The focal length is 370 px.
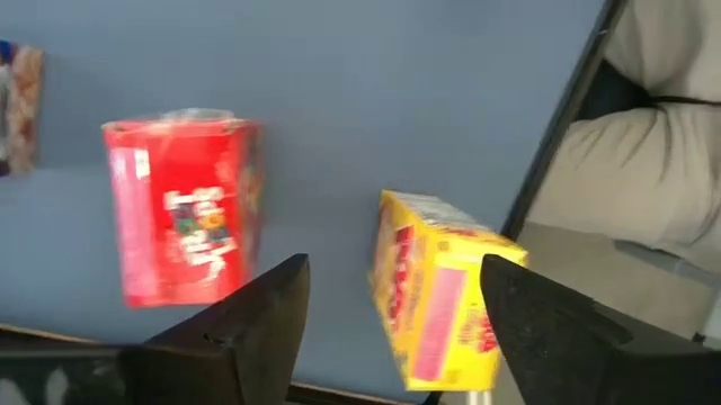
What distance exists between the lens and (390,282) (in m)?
0.220

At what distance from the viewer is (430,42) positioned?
0.813 feet

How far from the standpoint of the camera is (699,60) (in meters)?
0.544

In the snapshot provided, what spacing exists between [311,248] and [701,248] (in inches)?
28.76

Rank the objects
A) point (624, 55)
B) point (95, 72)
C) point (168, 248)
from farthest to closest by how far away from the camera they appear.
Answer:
point (624, 55) → point (95, 72) → point (168, 248)

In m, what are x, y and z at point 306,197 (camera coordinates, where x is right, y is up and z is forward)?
(-0.039, 0.006, 0.256)

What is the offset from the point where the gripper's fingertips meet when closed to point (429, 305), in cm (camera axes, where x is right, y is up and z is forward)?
(1.9, -2.4, 4.9)

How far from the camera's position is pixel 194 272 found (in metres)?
0.130

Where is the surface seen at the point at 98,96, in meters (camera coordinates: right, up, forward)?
(-0.157, 0.065, 0.214)

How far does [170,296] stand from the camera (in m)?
0.130

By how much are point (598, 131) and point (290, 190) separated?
0.646 metres

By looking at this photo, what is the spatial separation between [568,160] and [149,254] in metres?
0.704

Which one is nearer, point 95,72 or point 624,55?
point 95,72

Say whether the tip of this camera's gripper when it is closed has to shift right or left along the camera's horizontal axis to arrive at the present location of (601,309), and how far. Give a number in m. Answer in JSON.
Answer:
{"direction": "right", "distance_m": 0.036}

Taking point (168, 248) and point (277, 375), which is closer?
point (277, 375)

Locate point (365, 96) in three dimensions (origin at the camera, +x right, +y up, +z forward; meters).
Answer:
(0.001, 0.075, 0.247)

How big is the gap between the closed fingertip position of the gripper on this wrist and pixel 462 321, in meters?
0.065

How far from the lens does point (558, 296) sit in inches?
2.99

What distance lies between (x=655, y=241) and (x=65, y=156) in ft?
2.750

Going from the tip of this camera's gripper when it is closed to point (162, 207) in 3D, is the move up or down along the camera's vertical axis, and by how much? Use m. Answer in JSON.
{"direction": "up", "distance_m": 0.019}

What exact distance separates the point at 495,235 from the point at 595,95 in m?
0.667

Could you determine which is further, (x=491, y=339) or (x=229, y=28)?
(x=229, y=28)

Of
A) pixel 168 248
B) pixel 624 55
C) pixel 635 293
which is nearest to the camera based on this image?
pixel 168 248

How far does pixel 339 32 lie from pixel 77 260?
0.735 ft

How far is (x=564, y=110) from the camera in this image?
28.2 centimetres

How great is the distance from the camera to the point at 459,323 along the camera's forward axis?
15.7cm

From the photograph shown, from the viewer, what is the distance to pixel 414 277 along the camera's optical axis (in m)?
0.180
